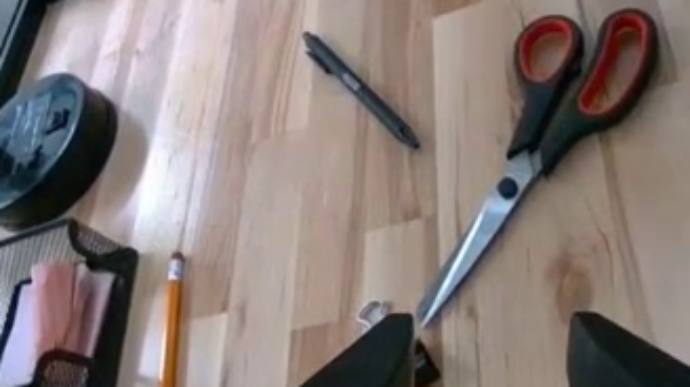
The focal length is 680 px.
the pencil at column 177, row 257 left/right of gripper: left
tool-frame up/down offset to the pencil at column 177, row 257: 10 centimeters down
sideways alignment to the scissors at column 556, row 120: 5 centimeters right
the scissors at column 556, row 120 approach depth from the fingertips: 25 centimeters
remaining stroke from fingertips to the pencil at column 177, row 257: 29 centimeters
